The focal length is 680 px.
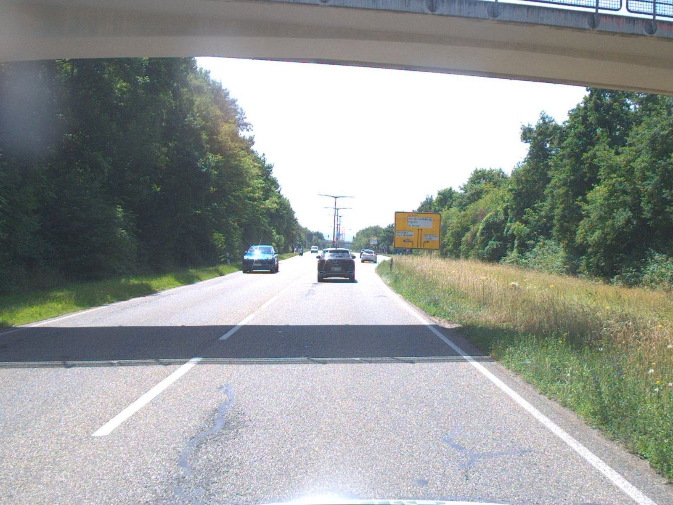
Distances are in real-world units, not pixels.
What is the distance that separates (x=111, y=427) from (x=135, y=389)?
1.59m

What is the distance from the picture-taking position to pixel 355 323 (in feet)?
46.0

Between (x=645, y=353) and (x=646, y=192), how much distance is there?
30315 mm

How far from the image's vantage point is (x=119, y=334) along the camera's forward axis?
11911mm

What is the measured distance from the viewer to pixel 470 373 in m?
8.43

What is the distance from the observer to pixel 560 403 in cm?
681

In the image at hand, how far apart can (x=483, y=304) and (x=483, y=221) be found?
61.1 meters

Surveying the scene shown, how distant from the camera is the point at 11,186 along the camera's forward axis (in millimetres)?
22032

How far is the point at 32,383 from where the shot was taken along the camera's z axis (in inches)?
304

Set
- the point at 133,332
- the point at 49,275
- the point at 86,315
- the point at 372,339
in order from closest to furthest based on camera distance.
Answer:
the point at 372,339, the point at 133,332, the point at 86,315, the point at 49,275

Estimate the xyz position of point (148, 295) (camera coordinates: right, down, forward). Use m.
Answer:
(-5.95, 1.29, 21.75)

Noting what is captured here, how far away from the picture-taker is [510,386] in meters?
7.61

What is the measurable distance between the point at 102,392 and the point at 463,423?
3694 millimetres

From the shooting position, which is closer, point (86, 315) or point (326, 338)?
point (326, 338)

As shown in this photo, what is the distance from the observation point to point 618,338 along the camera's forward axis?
31.2 feet

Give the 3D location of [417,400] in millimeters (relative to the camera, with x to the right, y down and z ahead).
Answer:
(829, 1434, 6890)

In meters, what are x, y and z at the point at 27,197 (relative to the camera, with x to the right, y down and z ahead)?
(-9.83, -1.66, 21.90)

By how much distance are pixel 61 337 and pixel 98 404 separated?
521 cm

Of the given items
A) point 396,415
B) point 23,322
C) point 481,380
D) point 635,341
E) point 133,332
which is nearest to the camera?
point 396,415

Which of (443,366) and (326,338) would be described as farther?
(326,338)

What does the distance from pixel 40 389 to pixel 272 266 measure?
115ft

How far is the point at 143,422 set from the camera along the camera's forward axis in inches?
232

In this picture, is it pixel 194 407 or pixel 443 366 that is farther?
pixel 443 366
